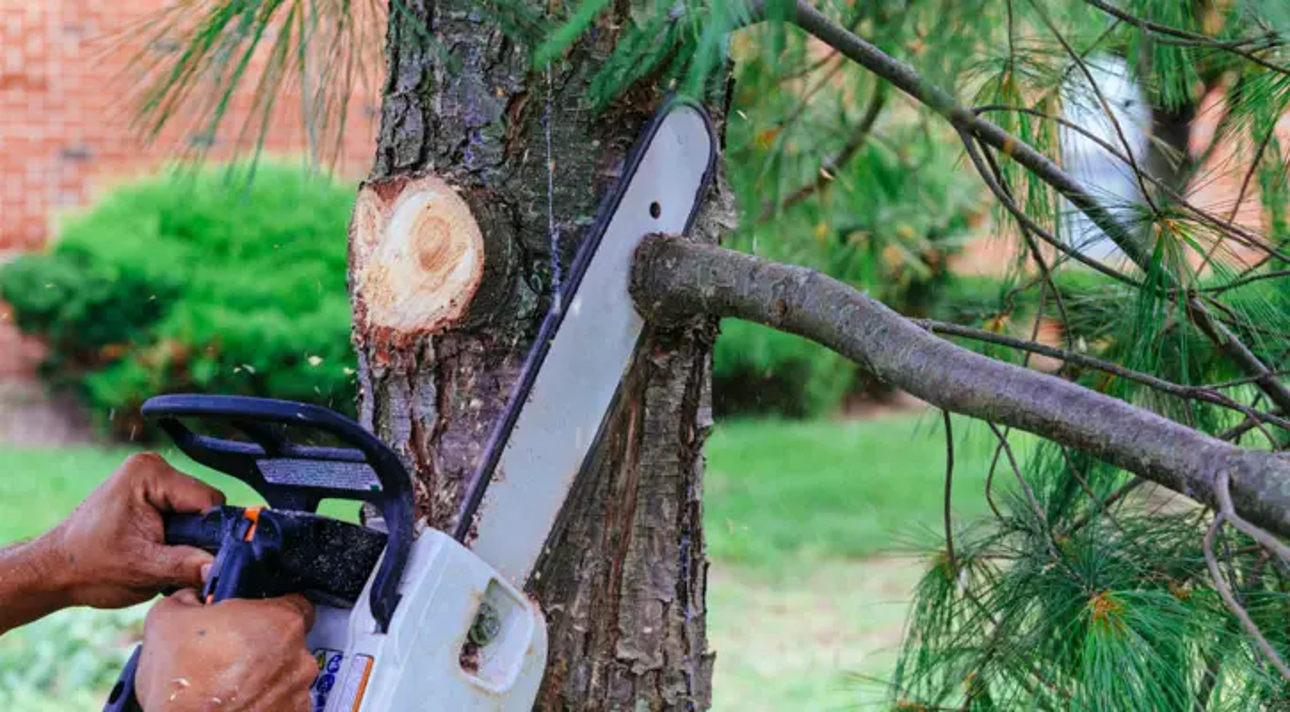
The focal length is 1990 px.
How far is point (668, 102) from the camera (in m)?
1.222
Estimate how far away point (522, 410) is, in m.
1.161
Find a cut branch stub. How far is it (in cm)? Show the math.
Pixel: (413, 257)
Edge pixels: (410, 333), (417, 177)
Size in the image = sqrt((417 - 410)**2 + (333 - 177)**2) = 156 px
Actual size ~ 9.5 cm
Depth = focal length * actual size / size in the image = 1990 * 9.5 / 156 = 121.2 cm
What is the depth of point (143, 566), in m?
1.137
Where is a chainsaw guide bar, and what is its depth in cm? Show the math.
Pixel: (584, 349)
Edge pixels: (488, 559), (694, 104)
Size in the image = sqrt((694 - 488)**2 + (559 - 104)**2) = 499 px
Actual size ~ 29.8 cm
Depth = focal length * actual size / size in the image = 1990 * 29.8 / 499 = 118.8 cm
